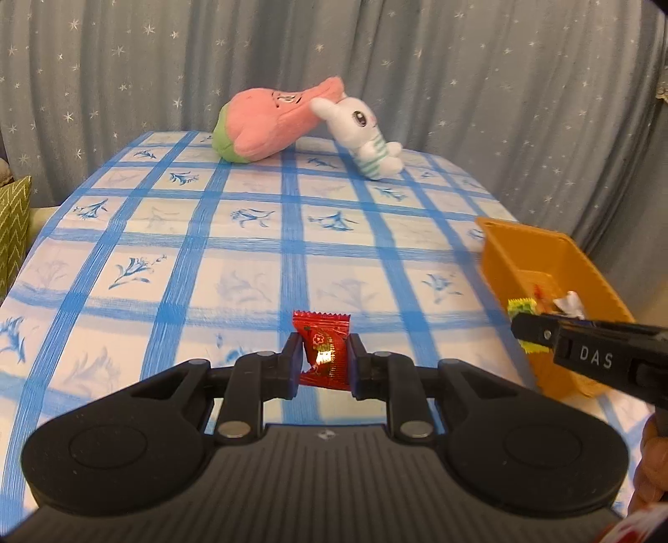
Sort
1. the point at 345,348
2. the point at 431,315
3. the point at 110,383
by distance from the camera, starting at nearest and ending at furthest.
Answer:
the point at 345,348, the point at 110,383, the point at 431,315

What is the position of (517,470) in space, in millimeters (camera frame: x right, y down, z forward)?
(36, 39, 41)

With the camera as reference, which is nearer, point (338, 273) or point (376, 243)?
point (338, 273)

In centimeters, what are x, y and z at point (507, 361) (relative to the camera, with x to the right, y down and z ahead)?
(19.0, 10.2, 27.6)

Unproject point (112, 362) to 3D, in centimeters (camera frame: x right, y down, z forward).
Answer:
(-17.7, 8.2, 20.6)

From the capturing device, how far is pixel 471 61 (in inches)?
25.39

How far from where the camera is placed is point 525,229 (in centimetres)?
38.2

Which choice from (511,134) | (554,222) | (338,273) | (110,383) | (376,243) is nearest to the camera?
(110,383)

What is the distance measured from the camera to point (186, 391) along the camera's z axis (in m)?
0.073

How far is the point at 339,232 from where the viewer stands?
39.8 cm

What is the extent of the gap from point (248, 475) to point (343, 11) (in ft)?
2.420

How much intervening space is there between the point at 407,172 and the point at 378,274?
35.7 centimetres

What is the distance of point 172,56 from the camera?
0.542 meters

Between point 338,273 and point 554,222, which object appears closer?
point 338,273

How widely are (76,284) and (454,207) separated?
58.4 centimetres

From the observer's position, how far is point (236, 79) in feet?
2.100

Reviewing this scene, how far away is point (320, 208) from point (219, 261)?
17.4 centimetres

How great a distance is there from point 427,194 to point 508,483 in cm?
55.8

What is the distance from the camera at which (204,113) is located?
0.663 metres

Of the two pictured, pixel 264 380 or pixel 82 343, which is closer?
pixel 264 380

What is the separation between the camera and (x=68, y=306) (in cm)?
23.1

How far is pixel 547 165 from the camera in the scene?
0.884 m

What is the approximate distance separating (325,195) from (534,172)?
36.08 inches
